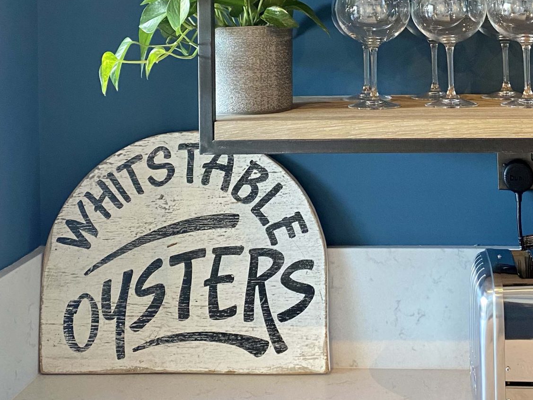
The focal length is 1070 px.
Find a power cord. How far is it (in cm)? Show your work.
Location: (518, 187)
Edge pixels: (517, 159), (522, 250)
Span in the image = sqrt((522 - 517)**2 + (250 - 159)**2) = 91 px
Physical span ~ 15.5 cm
Distance = focal length * physical span / span in the image = 1070 * 15.5 / 91 = 182.3 cm
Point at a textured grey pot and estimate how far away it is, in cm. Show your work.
Location: (253, 69)
Edge pixels: (250, 113), (256, 25)
Span in the image = sqrt((256 - 250)**2 + (113 - 25)**2) = 88 px
Physical span ~ 12.9 cm
Distance = focal length * physical span / span in the image = 1070 * 12.9 / 88 = 156.9 cm
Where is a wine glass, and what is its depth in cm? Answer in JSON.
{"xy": [373, 22], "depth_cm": 159.4}
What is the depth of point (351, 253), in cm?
185.5
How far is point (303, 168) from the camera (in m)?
1.87
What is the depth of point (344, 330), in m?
1.87
